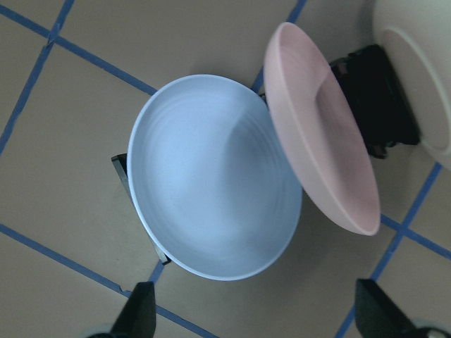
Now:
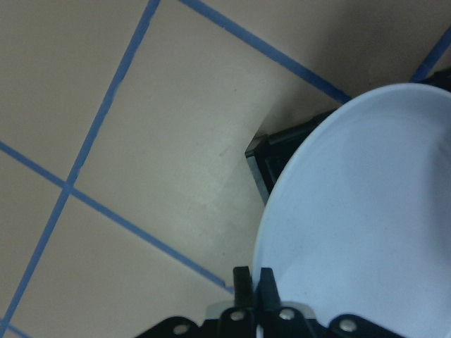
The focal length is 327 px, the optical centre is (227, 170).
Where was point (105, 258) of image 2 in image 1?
[9, 274]
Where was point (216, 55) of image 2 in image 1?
[98, 89]
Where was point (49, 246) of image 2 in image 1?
out of view
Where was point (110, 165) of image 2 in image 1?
[12, 185]
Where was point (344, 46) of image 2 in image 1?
hidden
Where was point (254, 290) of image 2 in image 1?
on the gripper
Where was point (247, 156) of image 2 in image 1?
[113, 160]
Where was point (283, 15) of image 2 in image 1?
[147, 58]
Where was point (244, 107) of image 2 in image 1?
[124, 128]
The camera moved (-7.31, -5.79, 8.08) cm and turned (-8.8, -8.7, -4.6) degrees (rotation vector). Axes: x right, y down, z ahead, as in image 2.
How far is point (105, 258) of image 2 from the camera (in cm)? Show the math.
Same point in image 1: (9, 274)
Lens distortion: small
Without the rotation = (9, 274) rotated by (8.8, 8.7, 4.6) degrees = (75, 201)
Disparity in y = 201 − 258 = -57 px
Pixels from centre = 201 − 170 = 31 px
Depth = (focal length × move down − pixels from centre × move ahead) ÷ disparity = (327 × (-5.79) − 31 × 8.08) ÷ (-57) = (-1893.33 − 250.48) ÷ (-57) = -2143.81 ÷ (-57) = 37.6 cm
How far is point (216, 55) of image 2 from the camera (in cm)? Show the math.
Same point in image 1: (98, 89)
Lens distortion: small
Without the rotation = (98, 89) rotated by (8.8, 8.7, 4.6) degrees = (156, 30)
Disparity in x = 156 − 216 = -60 px
Pixels from centre = 156 − 227 = -71 px
Depth = (focal length × move right − pixels from centre × move ahead) ÷ disparity = (327 × (-7.31) − (-71) × 8.08) ÷ (-60) = (-2390.37 − (-573.68)) ÷ (-60) = -1816.69 ÷ (-60) = 30.3 cm
